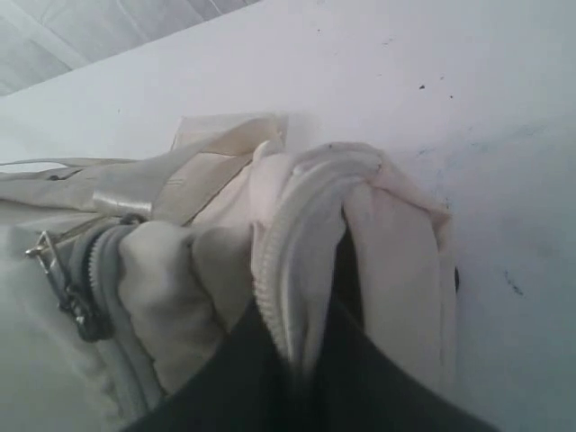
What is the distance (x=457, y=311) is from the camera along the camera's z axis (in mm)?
282

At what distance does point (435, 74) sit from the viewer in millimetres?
379

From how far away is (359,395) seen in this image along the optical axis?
0.067 metres

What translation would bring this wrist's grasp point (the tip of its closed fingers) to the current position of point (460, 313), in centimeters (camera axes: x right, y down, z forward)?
(10.8, 4.0, 16.1)

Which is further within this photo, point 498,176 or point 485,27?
point 485,27

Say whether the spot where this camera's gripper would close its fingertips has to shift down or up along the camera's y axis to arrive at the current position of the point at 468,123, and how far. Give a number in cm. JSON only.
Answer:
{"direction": "up", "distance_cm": 9.0}

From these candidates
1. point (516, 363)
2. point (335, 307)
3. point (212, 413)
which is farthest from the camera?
point (516, 363)

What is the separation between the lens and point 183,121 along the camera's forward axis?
0.525 meters

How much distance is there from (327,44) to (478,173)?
0.739 ft

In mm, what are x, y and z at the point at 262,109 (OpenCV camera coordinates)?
(-26, -92, 466)

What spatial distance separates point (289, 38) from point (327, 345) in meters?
0.468

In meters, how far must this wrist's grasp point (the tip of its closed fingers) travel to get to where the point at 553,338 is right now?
0.203

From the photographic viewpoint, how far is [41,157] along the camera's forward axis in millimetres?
650

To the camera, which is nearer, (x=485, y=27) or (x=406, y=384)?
(x=406, y=384)

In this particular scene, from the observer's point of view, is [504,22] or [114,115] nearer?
[504,22]

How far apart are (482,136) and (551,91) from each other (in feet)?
0.181

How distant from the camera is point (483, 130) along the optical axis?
1.091 ft

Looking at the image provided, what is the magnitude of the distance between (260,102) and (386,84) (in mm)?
139

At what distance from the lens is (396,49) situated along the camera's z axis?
0.416 meters

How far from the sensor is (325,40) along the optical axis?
47.0 cm

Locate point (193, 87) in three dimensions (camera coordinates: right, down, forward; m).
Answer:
(-0.115, -0.135, 0.548)

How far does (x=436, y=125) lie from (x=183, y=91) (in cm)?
32.9

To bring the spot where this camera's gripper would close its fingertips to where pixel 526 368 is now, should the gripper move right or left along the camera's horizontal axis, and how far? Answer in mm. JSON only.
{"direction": "right", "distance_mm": 133}

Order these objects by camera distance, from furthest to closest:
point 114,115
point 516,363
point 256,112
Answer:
point 114,115 > point 256,112 > point 516,363

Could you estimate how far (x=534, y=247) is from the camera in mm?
278

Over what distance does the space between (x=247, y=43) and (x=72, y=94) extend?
1.102 feet

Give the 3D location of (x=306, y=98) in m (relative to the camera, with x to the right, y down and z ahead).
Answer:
(0.020, -0.098, 0.442)
